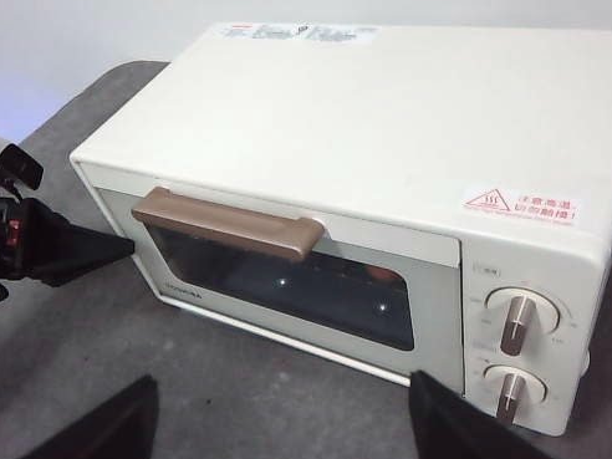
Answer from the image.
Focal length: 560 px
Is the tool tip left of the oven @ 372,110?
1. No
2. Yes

2

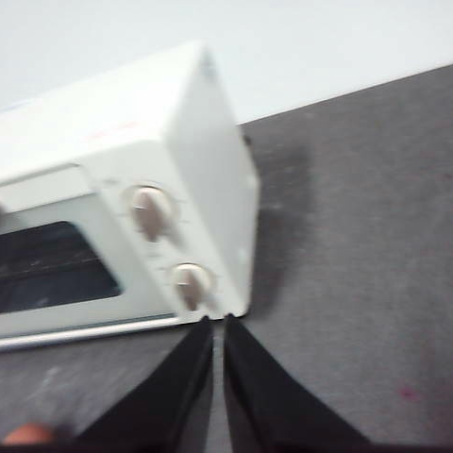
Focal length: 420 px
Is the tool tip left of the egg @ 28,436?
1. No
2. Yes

1

